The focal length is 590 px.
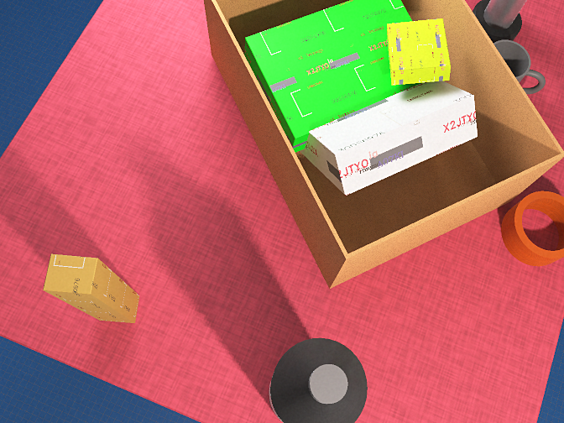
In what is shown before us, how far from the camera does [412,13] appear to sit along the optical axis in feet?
2.891

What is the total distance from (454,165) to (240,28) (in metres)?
0.375

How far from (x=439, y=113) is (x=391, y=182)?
159 mm

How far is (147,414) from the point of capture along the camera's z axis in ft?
4.431

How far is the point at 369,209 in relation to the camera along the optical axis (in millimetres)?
833

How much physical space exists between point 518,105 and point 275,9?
0.374 m

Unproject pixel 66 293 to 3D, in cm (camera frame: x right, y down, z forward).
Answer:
(-20.8, 7.9, 58.5)

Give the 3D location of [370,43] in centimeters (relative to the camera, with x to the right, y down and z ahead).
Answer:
(12.1, -22.9, 79.4)

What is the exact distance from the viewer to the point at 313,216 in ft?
2.309

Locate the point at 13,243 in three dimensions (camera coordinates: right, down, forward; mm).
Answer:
(-355, 43, 806)

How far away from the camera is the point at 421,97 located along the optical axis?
29.51 inches

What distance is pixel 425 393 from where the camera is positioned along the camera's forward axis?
75.8cm

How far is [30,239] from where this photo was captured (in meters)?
0.808

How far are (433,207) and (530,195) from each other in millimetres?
134

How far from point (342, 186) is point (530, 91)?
37.4 centimetres

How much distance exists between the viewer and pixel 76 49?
902 mm

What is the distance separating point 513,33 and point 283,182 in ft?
1.457

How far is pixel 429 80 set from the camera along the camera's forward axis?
2.446 ft
